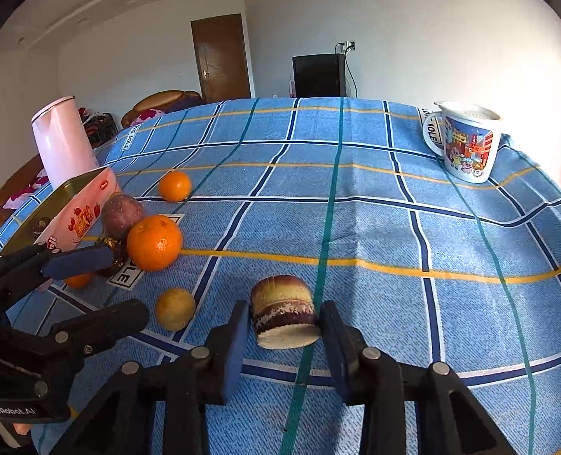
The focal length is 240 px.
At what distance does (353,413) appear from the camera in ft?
0.261

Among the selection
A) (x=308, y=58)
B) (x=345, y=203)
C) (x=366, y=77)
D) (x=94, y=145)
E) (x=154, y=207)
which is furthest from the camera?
(x=94, y=145)

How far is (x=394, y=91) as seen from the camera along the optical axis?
112.3 cm

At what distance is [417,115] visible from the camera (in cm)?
32.7

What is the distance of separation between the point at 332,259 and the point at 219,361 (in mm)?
108

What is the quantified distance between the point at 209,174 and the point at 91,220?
0.574 feet

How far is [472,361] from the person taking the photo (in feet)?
0.291

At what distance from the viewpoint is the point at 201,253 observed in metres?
0.180

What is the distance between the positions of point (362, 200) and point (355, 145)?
155mm

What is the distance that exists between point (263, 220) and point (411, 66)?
1.334m

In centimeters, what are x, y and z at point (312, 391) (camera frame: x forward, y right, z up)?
(9.2, 1.5, -7.7)

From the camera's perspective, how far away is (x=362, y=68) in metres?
1.272

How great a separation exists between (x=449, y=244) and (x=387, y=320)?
97 mm

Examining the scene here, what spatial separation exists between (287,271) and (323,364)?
68mm

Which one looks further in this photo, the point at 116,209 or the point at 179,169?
the point at 179,169

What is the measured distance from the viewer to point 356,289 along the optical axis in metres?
0.138

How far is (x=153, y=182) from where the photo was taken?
30.3cm

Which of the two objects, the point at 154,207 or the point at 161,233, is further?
the point at 154,207

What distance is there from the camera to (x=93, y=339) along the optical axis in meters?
0.071

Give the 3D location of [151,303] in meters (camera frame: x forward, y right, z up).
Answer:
(0.146, -0.092, -0.052)

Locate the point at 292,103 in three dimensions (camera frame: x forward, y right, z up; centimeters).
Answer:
(38.2, 2.0, 22.1)

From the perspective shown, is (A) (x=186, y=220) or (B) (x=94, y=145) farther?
(B) (x=94, y=145)

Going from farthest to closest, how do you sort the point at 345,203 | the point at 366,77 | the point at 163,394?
the point at 366,77
the point at 345,203
the point at 163,394
